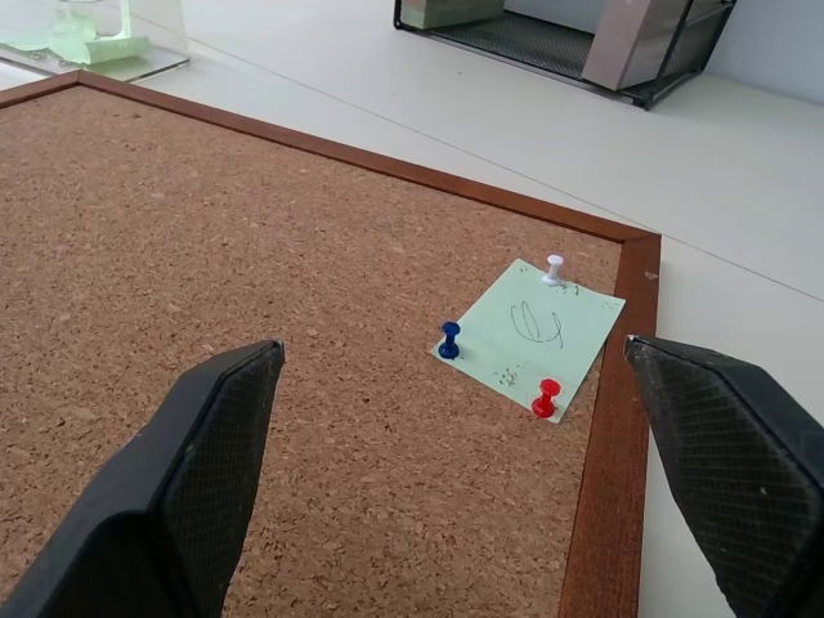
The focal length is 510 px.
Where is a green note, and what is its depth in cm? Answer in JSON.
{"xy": [531, 331], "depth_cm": 19.7}
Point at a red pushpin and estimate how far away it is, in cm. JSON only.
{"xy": [542, 406], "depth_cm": 16.6}
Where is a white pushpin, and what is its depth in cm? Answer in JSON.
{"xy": [556, 260], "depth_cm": 21.5}
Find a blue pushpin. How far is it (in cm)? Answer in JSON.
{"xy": [447, 350], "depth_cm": 18.1}
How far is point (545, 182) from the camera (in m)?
0.322
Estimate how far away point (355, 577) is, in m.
0.123
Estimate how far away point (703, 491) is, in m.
0.077
